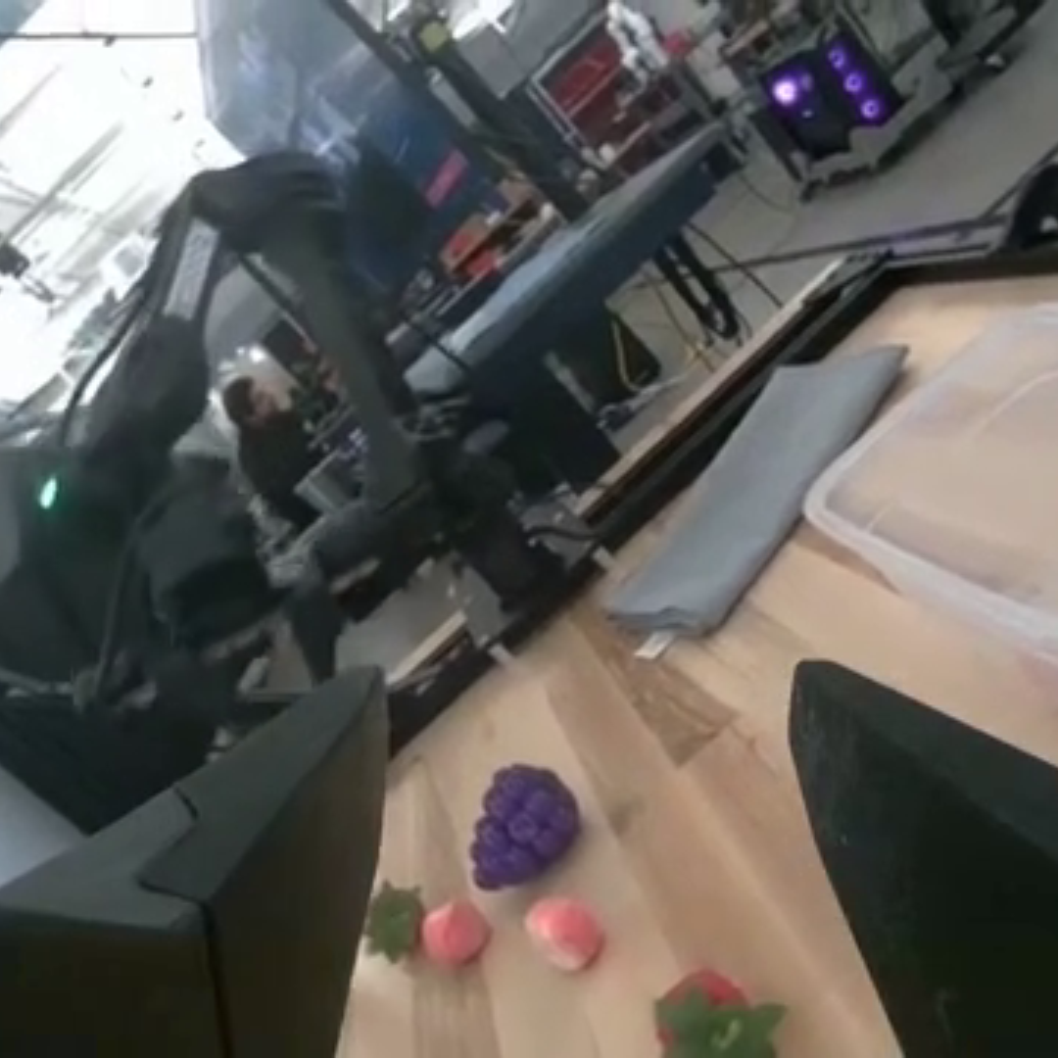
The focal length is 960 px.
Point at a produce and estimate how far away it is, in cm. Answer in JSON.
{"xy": [533, 812], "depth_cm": 47.0}
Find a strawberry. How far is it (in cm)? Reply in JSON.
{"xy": [709, 1018], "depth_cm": 30.5}
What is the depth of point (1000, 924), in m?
0.068
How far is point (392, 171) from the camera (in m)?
1.134
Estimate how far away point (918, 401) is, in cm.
39.4
